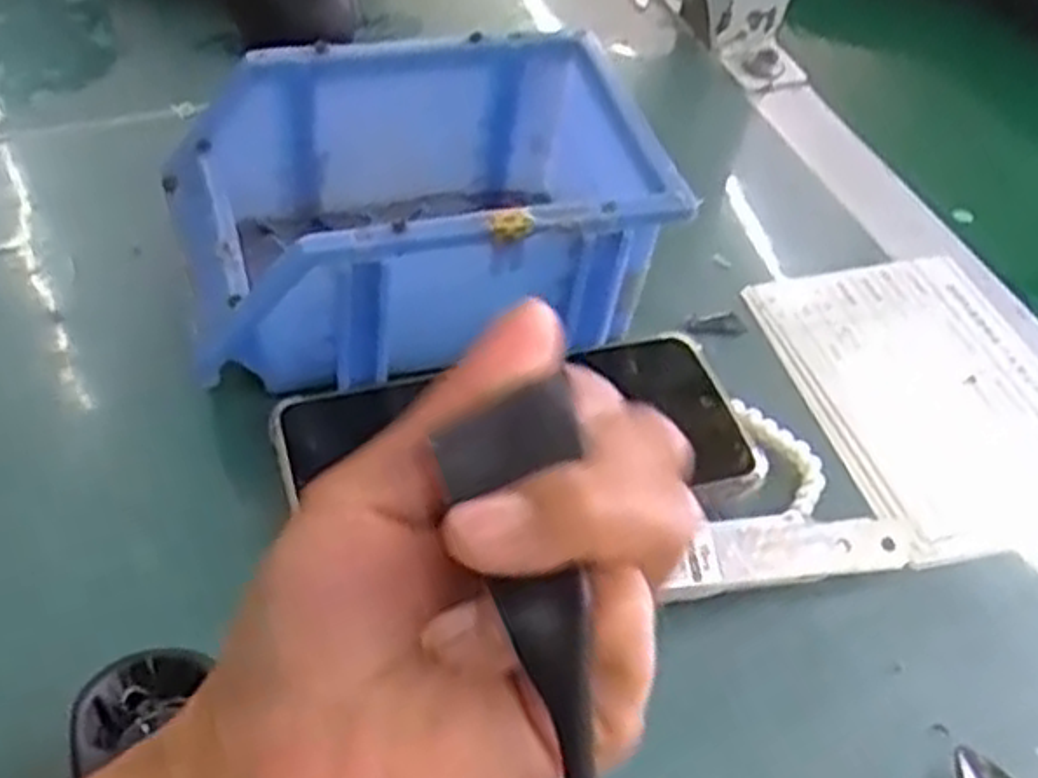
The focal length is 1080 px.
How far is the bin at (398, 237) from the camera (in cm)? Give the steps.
Edges: (176, 231), (689, 187)
Actual size ~ 20.1 cm
Size in the image = sqrt((689 - 176)**2 + (231 - 187)**2) = 515 px
Depth = focal length * actual size / size in the image = 1080 * 20.1 / 515 = 42.2 cm
